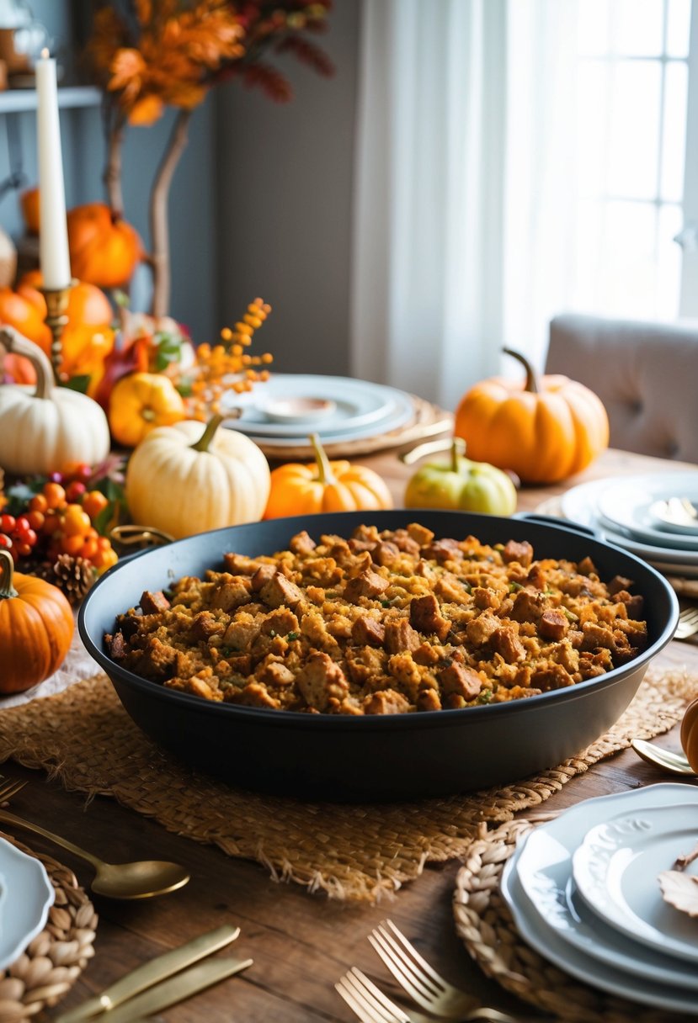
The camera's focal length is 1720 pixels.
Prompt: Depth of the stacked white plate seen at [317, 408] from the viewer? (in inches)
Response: 83.0 in.

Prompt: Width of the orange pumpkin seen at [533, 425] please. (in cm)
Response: 17.6 cm, roughly.

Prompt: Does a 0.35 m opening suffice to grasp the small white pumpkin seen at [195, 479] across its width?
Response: yes

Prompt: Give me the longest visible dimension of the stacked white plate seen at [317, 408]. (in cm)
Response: That's around 23.5 cm.

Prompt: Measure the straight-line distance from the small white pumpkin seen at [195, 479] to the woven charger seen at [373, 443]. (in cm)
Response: They're about 32.8 cm apart.

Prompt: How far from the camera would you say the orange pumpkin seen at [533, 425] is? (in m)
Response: Maybe 1.969 m.

